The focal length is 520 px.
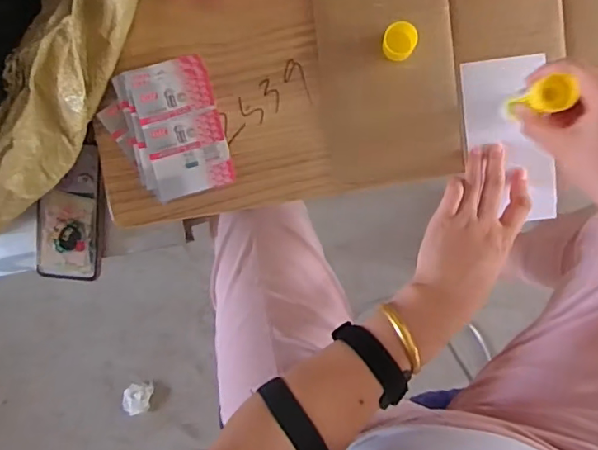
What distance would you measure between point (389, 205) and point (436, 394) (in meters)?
0.492

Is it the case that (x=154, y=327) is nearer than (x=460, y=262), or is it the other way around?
(x=460, y=262)

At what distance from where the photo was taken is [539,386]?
20.94 inches

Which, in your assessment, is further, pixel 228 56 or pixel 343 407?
pixel 228 56

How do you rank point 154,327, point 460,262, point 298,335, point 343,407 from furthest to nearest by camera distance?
point 154,327
point 298,335
point 460,262
point 343,407

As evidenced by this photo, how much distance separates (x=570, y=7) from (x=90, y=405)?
1234mm

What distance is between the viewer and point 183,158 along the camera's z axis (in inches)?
20.88

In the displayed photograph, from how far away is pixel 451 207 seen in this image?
475 millimetres

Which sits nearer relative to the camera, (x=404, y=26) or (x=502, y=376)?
(x=404, y=26)

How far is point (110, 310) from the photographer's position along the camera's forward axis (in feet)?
3.759

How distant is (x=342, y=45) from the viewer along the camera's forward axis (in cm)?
51.3

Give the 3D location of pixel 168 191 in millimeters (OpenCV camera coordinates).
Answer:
(-136, -34, 537)

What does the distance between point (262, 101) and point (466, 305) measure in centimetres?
28.5

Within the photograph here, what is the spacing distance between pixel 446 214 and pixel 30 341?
115.6 cm

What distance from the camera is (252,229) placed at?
1.935 ft

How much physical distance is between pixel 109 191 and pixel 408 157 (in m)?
0.330

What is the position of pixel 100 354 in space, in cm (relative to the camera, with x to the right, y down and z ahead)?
(-46.2, 30.1, 120.0)

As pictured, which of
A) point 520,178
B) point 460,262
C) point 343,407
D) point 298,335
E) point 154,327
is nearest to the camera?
point 343,407

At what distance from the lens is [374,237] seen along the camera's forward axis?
1071mm

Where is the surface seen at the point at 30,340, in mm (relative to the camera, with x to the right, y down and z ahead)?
(-653, 281, 1257)

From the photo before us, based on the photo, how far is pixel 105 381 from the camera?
3.982 ft

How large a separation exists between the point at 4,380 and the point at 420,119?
4.225 ft

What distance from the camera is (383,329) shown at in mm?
438
